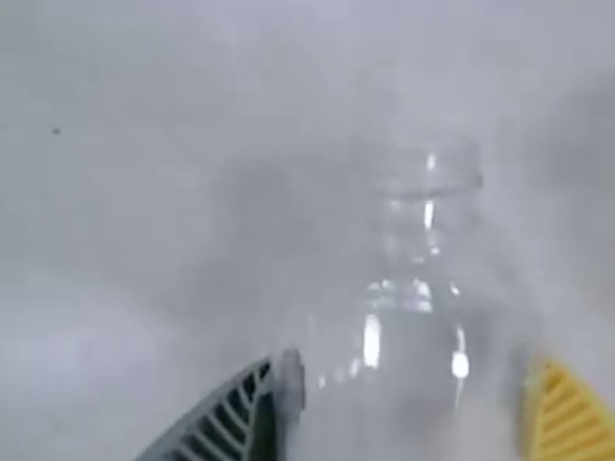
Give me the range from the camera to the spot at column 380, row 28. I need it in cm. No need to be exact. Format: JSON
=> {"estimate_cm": 13}
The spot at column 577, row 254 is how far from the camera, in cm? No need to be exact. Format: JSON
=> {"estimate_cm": 13}
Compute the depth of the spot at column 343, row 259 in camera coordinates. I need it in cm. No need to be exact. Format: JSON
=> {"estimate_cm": 14}
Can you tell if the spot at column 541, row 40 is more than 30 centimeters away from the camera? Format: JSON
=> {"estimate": false}
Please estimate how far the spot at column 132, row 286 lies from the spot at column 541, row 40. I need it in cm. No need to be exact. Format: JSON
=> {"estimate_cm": 9}
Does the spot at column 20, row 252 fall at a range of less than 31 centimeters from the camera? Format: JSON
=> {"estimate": true}
